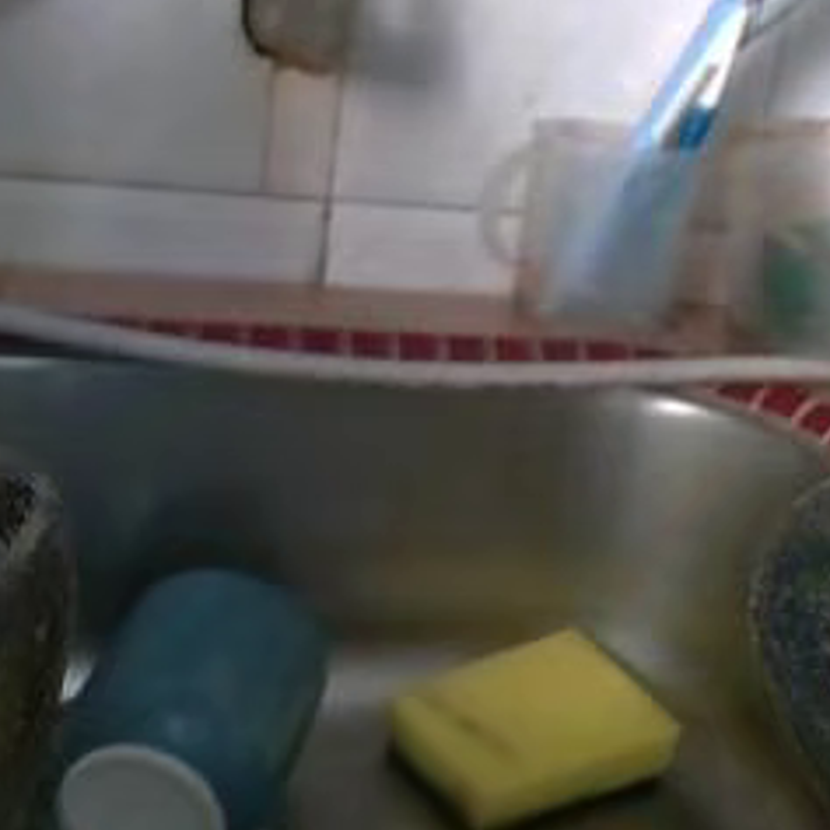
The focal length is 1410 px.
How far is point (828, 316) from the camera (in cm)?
52.3
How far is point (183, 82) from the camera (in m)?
0.558
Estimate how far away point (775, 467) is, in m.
0.517
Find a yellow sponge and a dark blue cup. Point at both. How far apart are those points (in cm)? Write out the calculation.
Yellow sponge: at (530, 730), depth ~ 52.0 cm
Dark blue cup: at (183, 723), depth ~ 43.8 cm
Offset across the image ~ 12.2 cm
Depth offset = 52.0 - 43.8 = 8.2 cm
Straight-line distance = sqrt(offset across the image**2 + depth offset**2) = sqrt(12.2**2 + 8.2**2) = 14.7 cm
